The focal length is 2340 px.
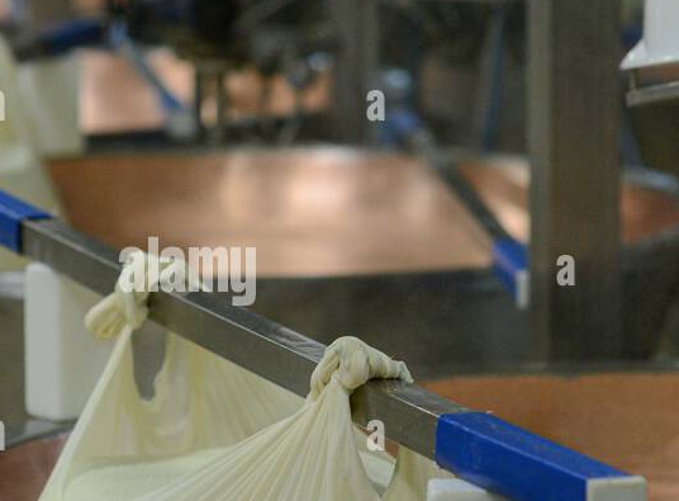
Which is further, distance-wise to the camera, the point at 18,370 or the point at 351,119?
the point at 351,119

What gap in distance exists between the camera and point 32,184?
365cm

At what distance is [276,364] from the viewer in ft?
6.37

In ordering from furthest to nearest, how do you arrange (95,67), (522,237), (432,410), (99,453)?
(95,67), (522,237), (99,453), (432,410)

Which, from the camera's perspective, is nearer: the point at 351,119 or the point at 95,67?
the point at 351,119

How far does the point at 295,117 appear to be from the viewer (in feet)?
15.7

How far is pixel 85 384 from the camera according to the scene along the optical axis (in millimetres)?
2420

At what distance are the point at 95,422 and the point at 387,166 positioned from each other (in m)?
1.82

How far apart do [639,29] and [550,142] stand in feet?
6.49

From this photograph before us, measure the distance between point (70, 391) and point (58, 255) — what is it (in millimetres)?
168

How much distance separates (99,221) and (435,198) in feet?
1.87

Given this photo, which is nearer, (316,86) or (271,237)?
(271,237)

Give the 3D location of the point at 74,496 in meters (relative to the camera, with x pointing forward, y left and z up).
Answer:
(2.09, 0.24, -0.22)

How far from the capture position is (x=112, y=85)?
18.7 feet

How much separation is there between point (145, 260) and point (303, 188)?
1.78m

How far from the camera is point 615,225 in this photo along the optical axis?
2900 mm

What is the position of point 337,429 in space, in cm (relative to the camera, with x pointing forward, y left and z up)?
(186, 0, -14)

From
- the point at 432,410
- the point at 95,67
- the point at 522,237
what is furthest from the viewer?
the point at 95,67

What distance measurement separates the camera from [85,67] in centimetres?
570

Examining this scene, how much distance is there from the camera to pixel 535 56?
2861mm

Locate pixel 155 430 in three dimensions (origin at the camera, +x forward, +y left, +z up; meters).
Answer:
(2.19, 0.17, -0.17)

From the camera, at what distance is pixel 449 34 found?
4.99 metres

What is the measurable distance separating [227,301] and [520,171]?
69.3 inches
